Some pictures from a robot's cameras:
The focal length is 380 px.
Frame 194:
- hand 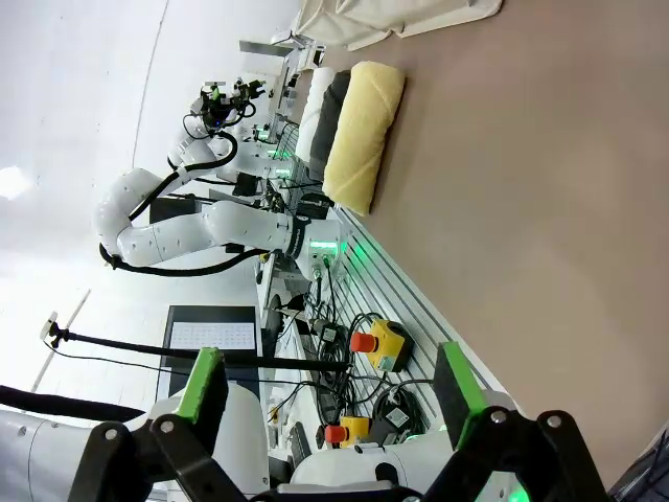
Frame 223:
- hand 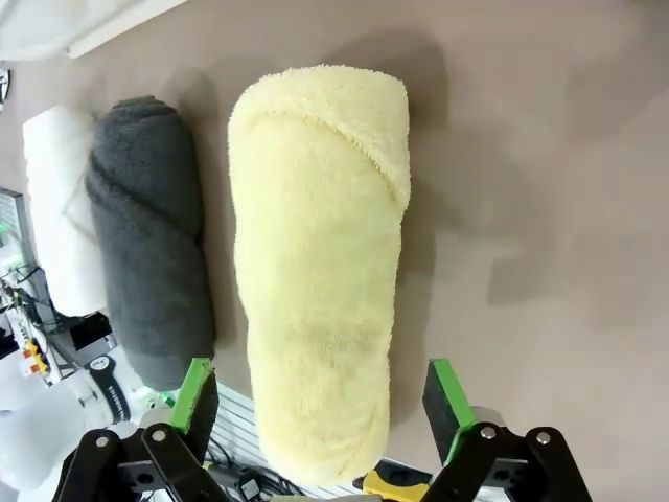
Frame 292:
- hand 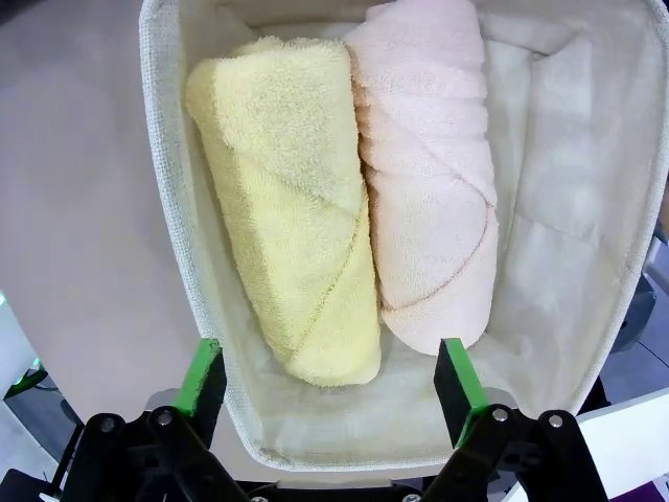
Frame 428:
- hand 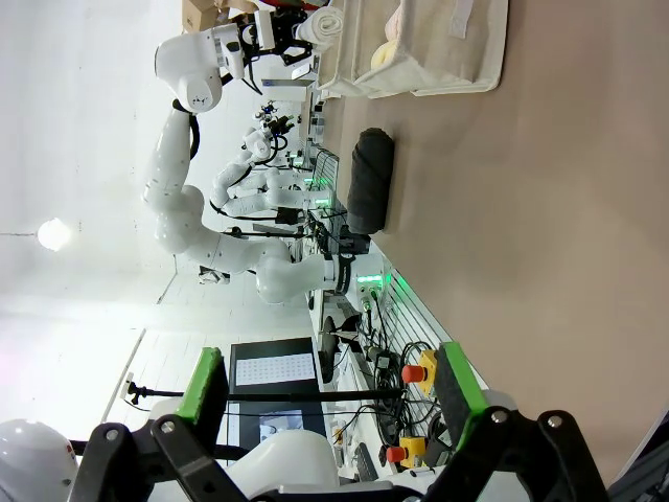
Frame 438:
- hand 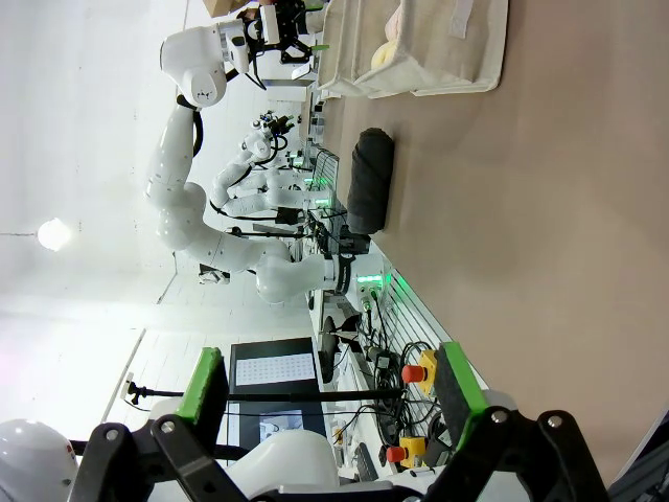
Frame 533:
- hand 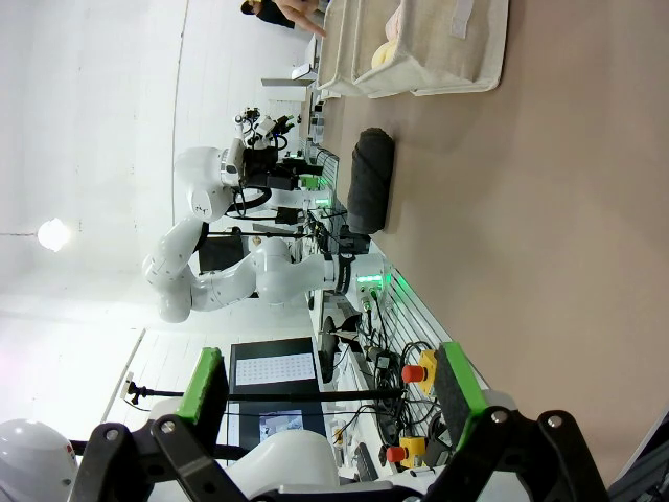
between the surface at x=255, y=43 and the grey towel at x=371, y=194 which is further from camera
That's the surface at x=255, y=43.

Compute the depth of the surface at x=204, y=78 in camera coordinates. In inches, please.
Approximately 168.8 in.

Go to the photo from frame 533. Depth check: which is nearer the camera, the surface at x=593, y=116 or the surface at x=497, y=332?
Pretty sure it's the surface at x=593, y=116.

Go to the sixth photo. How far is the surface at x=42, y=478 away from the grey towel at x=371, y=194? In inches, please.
Around 27.7 in, point to point.

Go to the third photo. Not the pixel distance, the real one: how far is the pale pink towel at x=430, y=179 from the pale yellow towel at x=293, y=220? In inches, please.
Around 2.7 in, point to point.

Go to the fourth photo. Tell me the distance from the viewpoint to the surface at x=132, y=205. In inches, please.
It's 179.5 in away.

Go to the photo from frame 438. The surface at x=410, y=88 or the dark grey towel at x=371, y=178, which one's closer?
That's the surface at x=410, y=88.

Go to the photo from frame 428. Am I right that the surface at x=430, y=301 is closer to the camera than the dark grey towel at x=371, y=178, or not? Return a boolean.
true

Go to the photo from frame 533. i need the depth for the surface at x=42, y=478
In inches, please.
Roughly 10.4 in from the viewpoint.

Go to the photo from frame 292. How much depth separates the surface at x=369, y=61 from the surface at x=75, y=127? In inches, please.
Around 2.8 in deeper.

